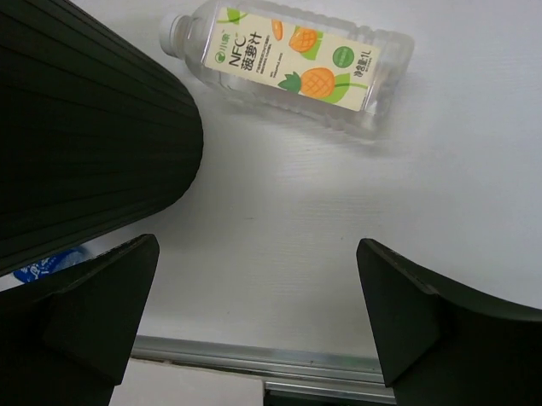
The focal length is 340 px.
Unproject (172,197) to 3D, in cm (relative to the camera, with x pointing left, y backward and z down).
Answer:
(10.7, -36.4, -0.6)

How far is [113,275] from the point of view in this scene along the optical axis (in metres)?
0.107

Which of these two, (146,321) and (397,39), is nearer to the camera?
(397,39)

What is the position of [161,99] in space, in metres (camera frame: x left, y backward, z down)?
(0.094, -0.287, -0.089)

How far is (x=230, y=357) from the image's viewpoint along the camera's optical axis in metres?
0.408

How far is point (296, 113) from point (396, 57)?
0.118 meters

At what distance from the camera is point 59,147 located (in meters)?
0.182

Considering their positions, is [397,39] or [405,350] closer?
[405,350]

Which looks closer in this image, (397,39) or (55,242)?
(55,242)

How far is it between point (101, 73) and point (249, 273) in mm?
255

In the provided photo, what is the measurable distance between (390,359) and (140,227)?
365mm

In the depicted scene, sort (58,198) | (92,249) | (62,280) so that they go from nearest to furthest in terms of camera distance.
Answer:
1. (62,280)
2. (58,198)
3. (92,249)

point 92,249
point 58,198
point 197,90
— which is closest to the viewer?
point 58,198

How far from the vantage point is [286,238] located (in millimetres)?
374

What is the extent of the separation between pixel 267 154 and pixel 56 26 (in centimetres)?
22.3

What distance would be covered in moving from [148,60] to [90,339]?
0.865ft

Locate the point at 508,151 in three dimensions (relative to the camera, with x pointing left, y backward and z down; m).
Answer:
(-0.227, -0.317, -0.049)

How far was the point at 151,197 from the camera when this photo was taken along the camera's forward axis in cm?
30.3

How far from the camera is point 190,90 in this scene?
378 mm

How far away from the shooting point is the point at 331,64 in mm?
266

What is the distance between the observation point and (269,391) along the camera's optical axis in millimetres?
399

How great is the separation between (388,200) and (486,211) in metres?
0.093

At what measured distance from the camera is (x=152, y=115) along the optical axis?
0.889 feet
